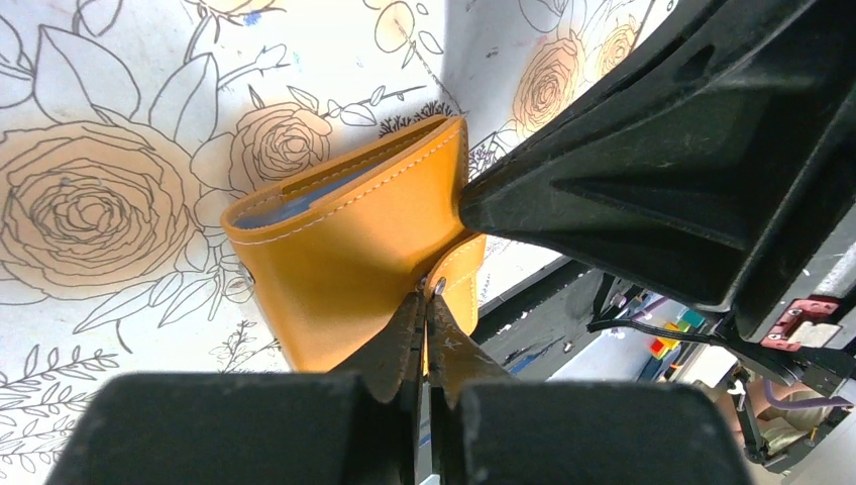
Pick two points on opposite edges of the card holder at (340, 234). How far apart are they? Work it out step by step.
True size: about 6.7 cm
Edges: (260, 306), (460, 220)
Size in the image = sqrt((460 - 260)^2 + (306 - 220)^2) = 218 px
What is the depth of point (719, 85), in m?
0.081
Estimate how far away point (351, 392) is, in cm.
3.4
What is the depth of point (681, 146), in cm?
10.0
